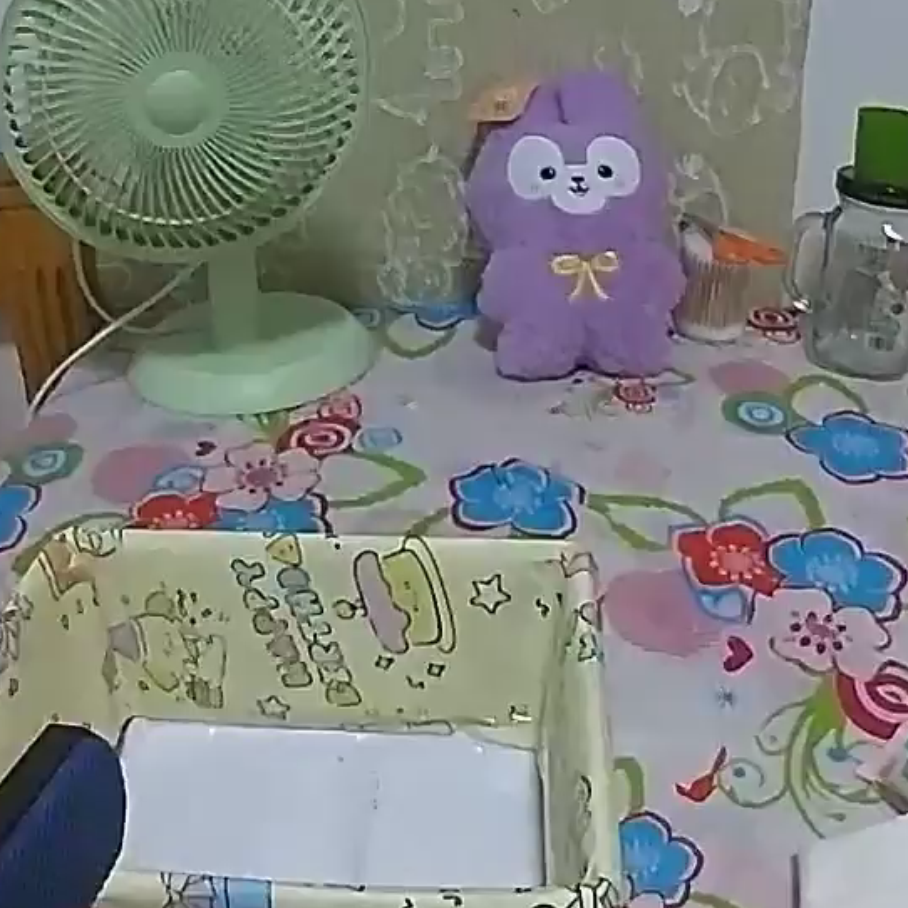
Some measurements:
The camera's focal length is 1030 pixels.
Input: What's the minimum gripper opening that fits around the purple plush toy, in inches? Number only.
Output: 5.3
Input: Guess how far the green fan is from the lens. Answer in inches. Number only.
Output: 19.7
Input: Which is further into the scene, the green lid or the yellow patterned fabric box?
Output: green lid
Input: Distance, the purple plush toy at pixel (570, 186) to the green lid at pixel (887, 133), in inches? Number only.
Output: 8.6
